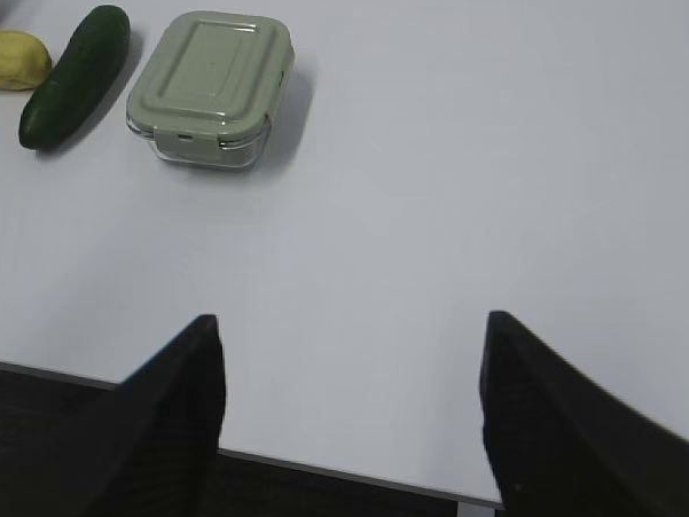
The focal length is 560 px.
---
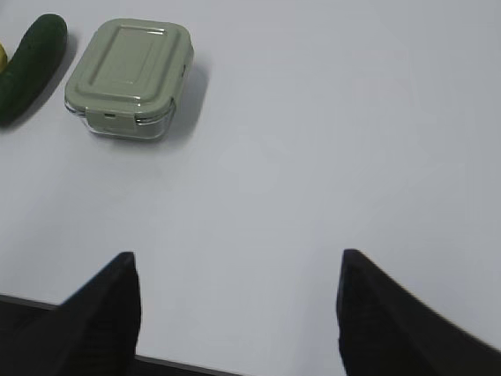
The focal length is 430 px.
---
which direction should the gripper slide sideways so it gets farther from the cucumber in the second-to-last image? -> right
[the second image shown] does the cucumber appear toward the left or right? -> left
